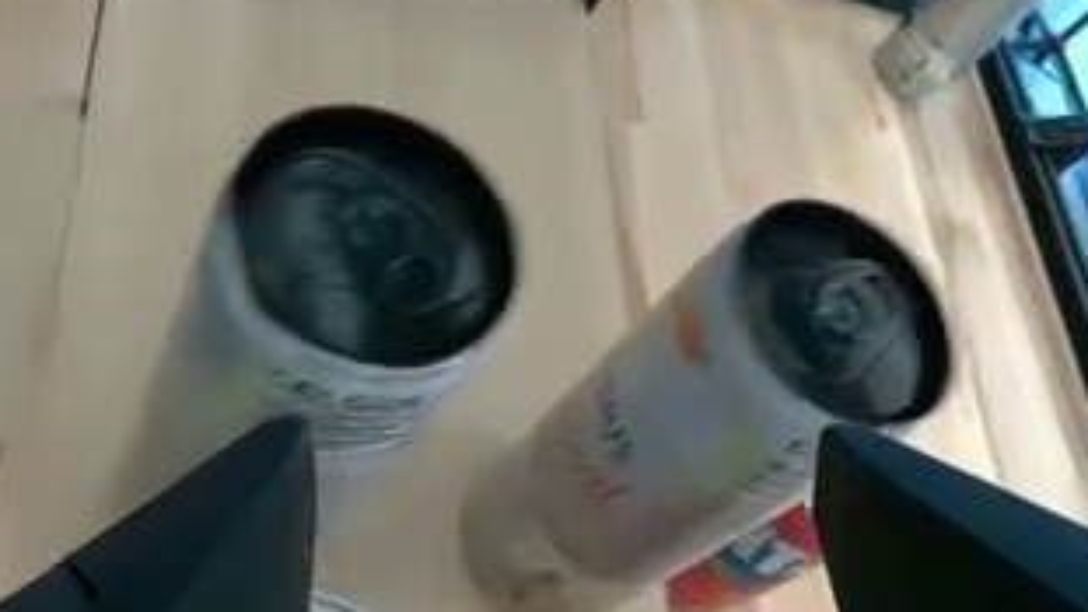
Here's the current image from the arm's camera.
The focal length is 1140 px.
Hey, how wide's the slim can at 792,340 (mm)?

51 millimeters wide.

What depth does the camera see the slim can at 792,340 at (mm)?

Estimated at 231 millimeters.

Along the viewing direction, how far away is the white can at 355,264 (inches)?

It's roughly 7.8 inches from the lens.

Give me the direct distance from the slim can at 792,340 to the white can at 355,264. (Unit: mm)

Roughly 93 millimeters.

